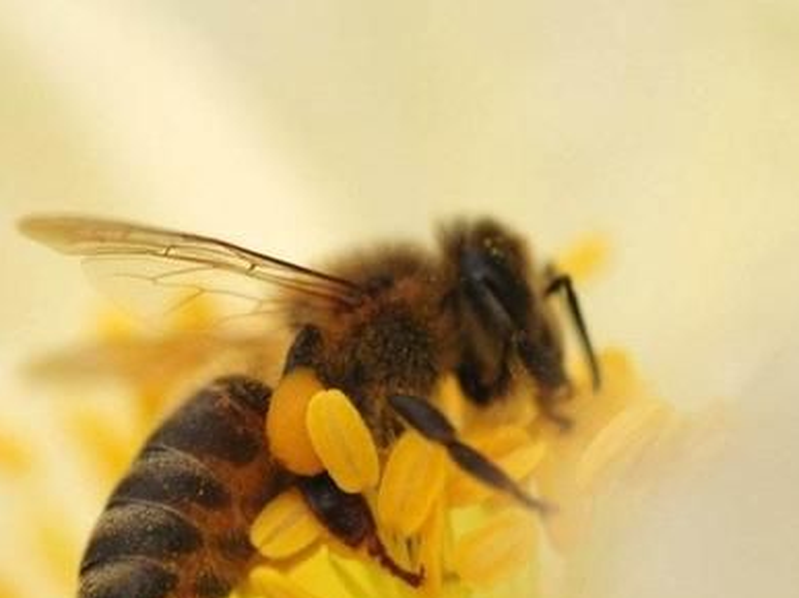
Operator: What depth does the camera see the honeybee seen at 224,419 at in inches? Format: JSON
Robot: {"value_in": 3.1}
